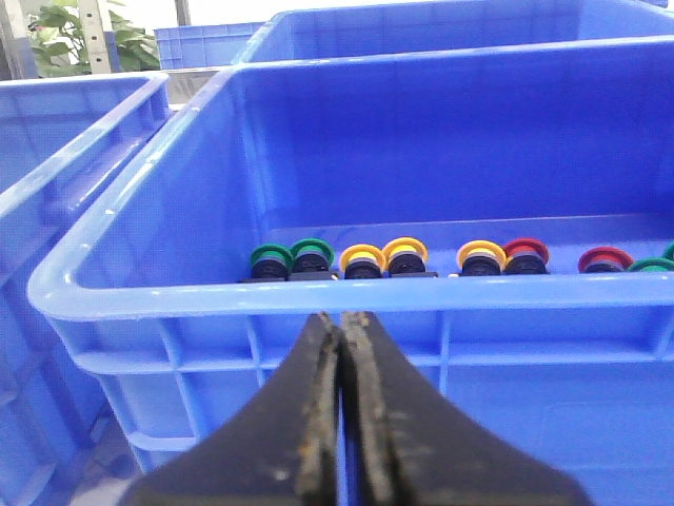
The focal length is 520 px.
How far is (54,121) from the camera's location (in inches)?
18.15

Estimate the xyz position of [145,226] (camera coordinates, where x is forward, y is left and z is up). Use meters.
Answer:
(0.255, 0.094, 0.002)

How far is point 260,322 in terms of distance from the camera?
0.590 ft

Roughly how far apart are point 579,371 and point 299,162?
33.3 cm

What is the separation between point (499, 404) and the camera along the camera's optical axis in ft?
0.66

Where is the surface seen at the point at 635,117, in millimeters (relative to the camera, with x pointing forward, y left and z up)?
(447, -256, 96)

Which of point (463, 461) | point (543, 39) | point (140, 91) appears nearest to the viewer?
point (463, 461)

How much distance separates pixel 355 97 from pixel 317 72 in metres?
0.04

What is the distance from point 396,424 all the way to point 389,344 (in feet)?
0.10

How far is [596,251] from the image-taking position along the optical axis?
15.61 inches

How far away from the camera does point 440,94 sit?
1.445 ft

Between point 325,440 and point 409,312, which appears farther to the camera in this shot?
point 409,312

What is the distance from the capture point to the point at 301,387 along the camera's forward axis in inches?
3.37

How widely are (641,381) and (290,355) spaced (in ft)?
0.51

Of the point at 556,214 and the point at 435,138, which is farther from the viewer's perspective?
the point at 556,214

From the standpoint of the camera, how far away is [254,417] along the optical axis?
76mm

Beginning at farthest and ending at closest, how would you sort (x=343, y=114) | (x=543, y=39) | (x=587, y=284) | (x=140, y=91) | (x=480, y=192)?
(x=543, y=39), (x=480, y=192), (x=343, y=114), (x=140, y=91), (x=587, y=284)

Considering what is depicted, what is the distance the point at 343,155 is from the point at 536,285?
0.32 m

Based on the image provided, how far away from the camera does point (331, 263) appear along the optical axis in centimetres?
42.3

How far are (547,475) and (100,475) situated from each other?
306 mm

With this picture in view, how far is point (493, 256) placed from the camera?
406 millimetres

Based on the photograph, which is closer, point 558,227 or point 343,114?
point 343,114

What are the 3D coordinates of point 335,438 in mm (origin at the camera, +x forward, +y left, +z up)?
(86, 0, -34)
